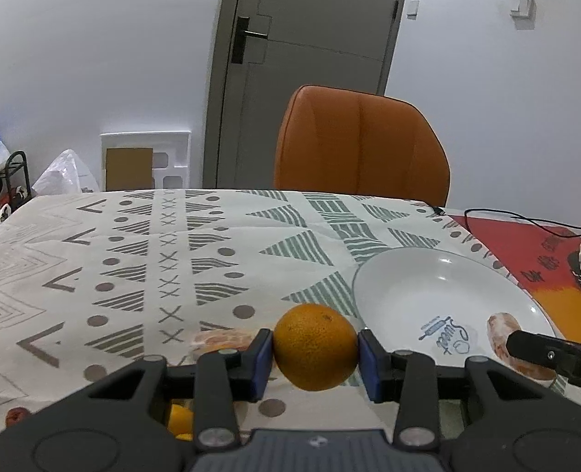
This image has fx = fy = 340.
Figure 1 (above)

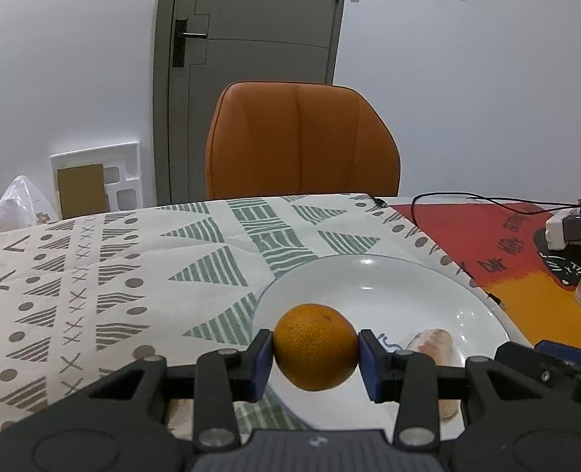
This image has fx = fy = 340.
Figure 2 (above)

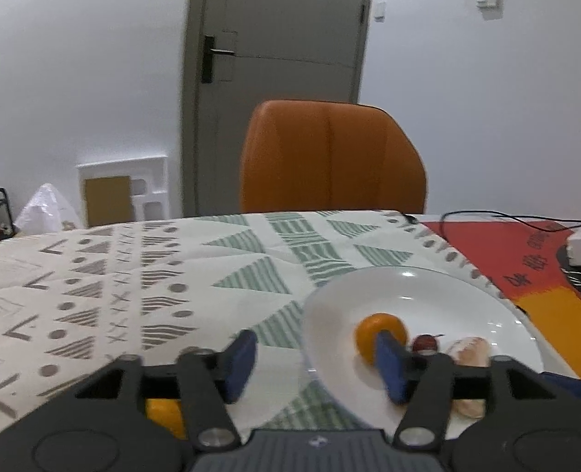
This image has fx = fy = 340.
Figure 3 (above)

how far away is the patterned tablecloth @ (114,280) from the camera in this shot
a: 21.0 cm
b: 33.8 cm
b
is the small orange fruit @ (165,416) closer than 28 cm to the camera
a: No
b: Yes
b
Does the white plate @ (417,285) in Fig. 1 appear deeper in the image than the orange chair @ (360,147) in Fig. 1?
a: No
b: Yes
a
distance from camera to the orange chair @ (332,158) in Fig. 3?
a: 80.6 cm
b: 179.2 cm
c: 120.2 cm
a
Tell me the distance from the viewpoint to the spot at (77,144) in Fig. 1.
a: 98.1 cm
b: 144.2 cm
b
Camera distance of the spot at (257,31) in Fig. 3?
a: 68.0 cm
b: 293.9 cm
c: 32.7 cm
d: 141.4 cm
d
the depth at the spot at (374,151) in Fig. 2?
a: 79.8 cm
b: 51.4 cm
a
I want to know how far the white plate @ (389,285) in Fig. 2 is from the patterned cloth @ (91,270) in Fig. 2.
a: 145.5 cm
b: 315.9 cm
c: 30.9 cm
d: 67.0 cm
c
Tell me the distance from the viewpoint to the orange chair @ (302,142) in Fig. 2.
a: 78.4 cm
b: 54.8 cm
a
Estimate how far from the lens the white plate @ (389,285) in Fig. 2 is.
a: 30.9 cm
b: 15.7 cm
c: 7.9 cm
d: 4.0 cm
a
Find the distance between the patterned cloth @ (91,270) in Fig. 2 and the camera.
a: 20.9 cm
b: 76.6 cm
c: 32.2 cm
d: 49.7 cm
c
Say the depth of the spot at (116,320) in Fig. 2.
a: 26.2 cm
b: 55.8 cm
a
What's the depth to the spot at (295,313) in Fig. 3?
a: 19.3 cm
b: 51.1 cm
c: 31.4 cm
c
